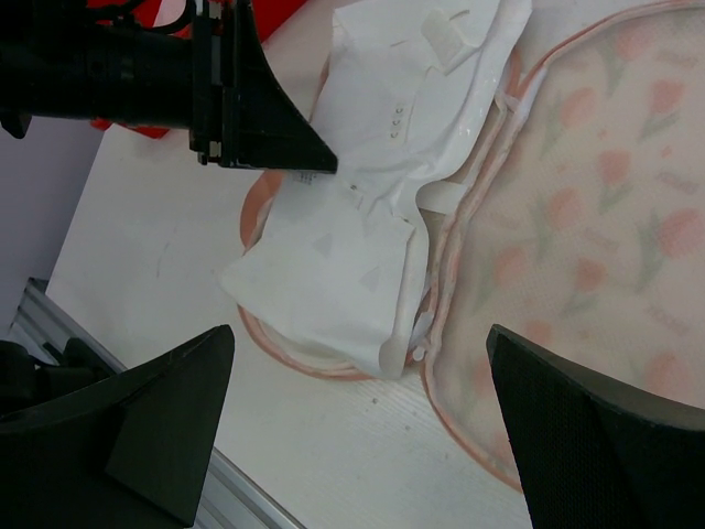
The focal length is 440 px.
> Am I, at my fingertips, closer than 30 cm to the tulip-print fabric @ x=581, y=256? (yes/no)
Yes.
